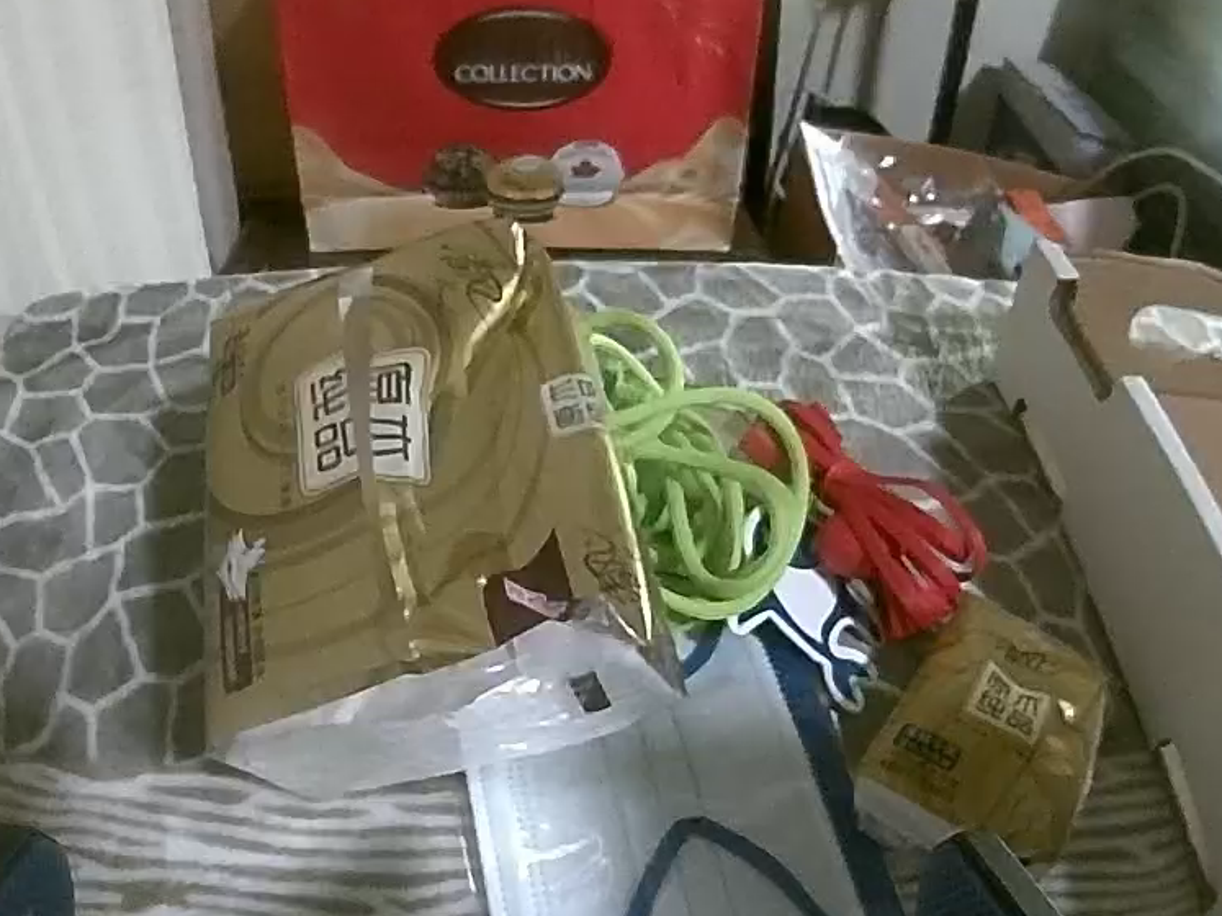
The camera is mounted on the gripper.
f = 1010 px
In photo terms, if a rope tied to the big gold bag located at (386, 494) is pulled rightwards, does the big gold bag located at (386, 494) move toward the centre or away from the centre?
toward the centre
The big gold bag located at (386, 494) would fall on which page of a book spread, right or left, if the image is printed as-is?
left
